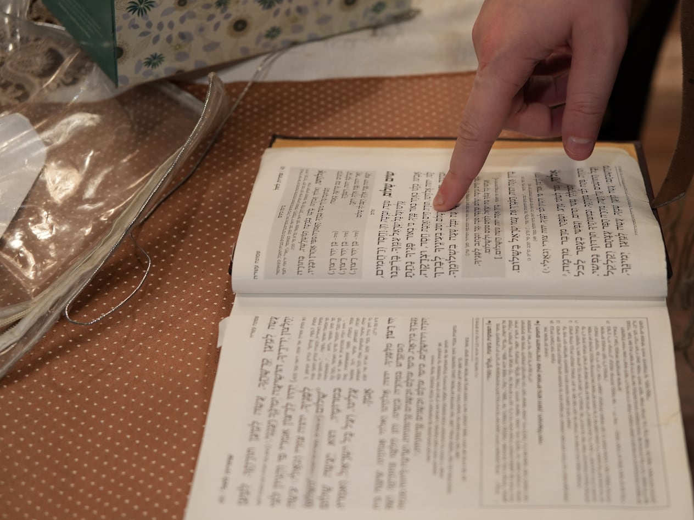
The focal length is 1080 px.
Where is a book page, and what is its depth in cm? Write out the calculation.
Pixel: (461, 242)
Edge pixels: (244, 221), (658, 229)
Size in pixels = sqrt((658 - 244)**2 + (229 - 221)**2) = 414 px
Real size ~ 20.5 cm
Distance = focal length * real size / size in pixels = 1080 * 20.5 / 414 = 53.5 cm
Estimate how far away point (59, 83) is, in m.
0.616
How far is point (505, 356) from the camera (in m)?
0.497
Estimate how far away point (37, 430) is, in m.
0.498
